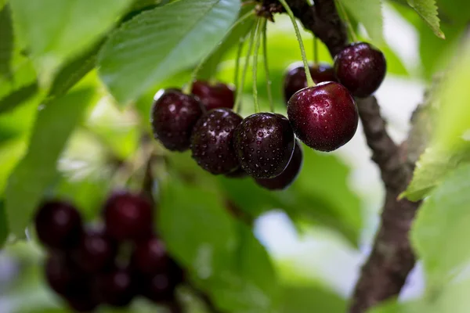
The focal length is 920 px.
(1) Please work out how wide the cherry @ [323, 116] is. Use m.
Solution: 0.023 m
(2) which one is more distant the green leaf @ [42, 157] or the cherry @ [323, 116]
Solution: the green leaf
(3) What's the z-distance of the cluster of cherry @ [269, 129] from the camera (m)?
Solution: 0.291 m
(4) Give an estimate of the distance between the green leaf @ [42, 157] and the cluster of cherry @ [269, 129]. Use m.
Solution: 0.145 m
